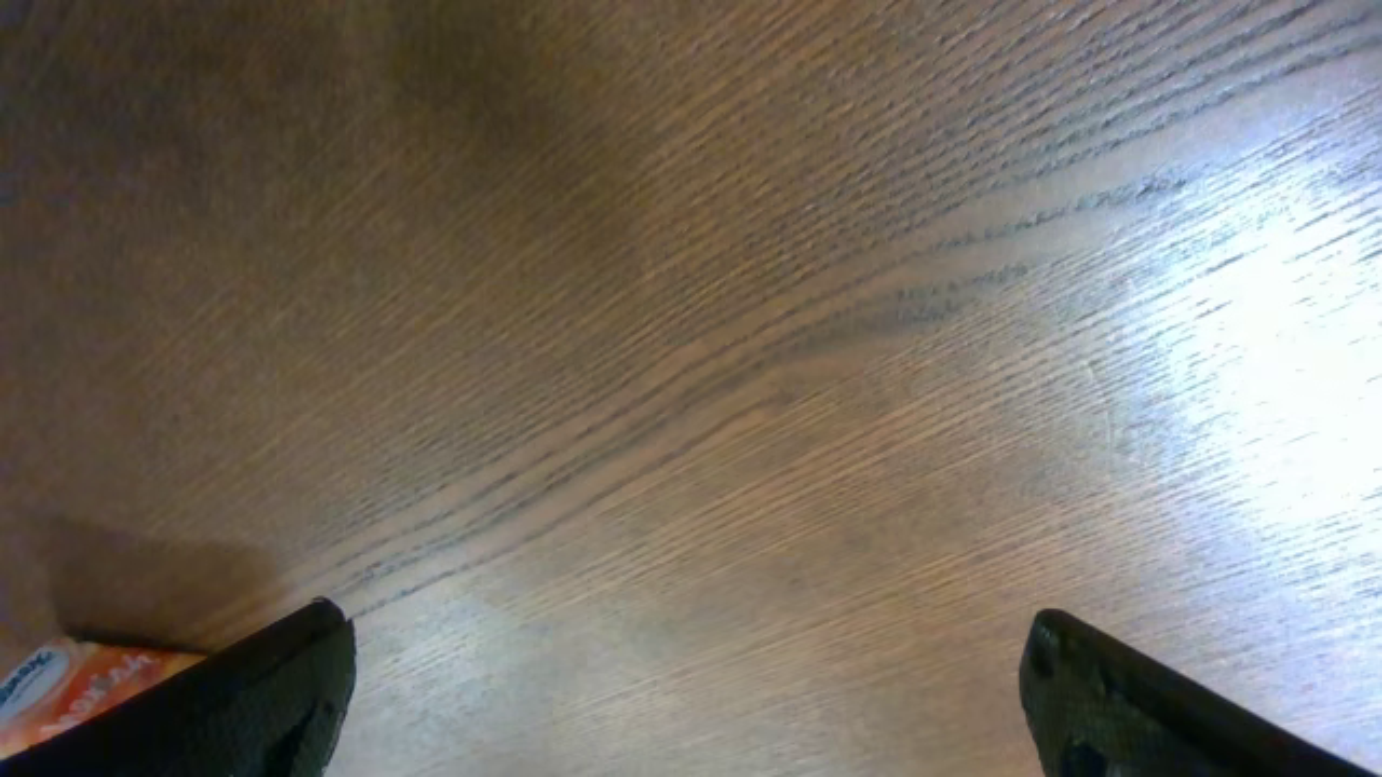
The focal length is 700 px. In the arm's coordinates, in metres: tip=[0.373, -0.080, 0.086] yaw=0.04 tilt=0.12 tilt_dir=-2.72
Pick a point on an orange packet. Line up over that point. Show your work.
Orange packet: pixel (78, 676)
Going straight down, the gripper lands at: (729, 355)
Offset right in the image ≈ -0.223 m
Offset up in the image ≈ -0.130 m
Image right, in the arm's axes = (cos(yaw), sin(yaw)) = (cos(0.04), sin(0.04)) = (0.999, 0.040)
Image up, in the arm's axes = (-sin(yaw), cos(yaw)) = (-0.040, 0.999)
Move = offset right × image right + offset up × image up = -0.223 × (0.999, 0.040) + (-0.130) × (-0.040, 0.999) = (-0.218, -0.139) m
New position = tip + move = (0.373, -0.080) + (-0.218, -0.139) = (0.155, -0.219) m
Length of the move = √((-0.218)² + (-0.139)²) = 0.259 m
Lined up already (within 0.02 m)? 0.259 ≥ 0.02, so no
